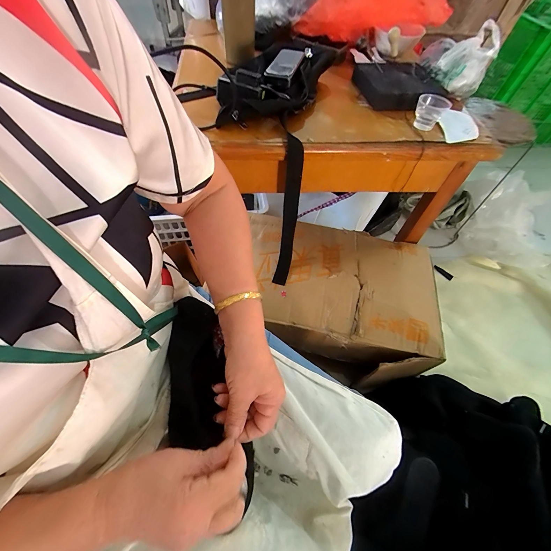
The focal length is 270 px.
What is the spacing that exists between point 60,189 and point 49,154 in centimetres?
1.9

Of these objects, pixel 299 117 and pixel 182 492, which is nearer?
pixel 182 492

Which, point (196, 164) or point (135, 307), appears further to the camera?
point (196, 164)

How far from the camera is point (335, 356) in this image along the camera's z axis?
0.69 m

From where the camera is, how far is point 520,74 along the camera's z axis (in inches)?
45.73

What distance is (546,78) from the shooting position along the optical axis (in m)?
1.26

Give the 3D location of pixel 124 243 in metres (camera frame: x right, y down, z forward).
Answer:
(-0.117, -0.024, 0.206)

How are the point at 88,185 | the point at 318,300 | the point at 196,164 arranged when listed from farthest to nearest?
the point at 318,300, the point at 196,164, the point at 88,185

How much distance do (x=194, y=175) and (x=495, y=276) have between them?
1.19 m

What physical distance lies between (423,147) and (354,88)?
0.738 feet

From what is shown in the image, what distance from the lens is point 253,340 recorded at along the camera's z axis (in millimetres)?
289

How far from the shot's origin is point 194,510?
8.76 inches

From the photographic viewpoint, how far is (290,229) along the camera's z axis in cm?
57.7

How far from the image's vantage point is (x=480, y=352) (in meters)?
0.87

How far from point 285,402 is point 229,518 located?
0.14 meters

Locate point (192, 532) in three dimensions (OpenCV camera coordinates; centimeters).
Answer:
(-6.9, 21.5, 22.3)

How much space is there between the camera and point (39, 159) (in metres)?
0.15

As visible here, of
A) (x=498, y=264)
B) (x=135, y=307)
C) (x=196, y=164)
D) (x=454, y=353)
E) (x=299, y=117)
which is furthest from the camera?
(x=498, y=264)

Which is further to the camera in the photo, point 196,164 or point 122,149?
point 196,164

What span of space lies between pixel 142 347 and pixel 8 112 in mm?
213

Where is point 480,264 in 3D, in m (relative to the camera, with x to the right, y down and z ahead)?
(0.802, -0.044, 1.043)

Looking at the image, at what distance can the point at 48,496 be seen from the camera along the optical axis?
8.72 inches

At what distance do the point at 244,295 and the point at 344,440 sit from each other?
22.0 cm
